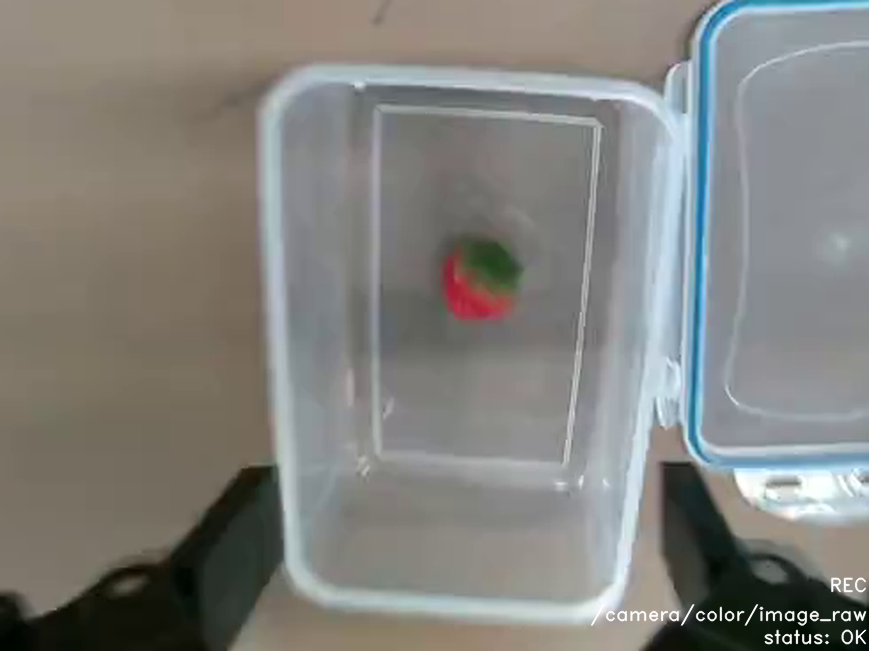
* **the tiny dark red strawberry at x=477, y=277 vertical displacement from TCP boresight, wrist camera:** up: 2.1 centimeters
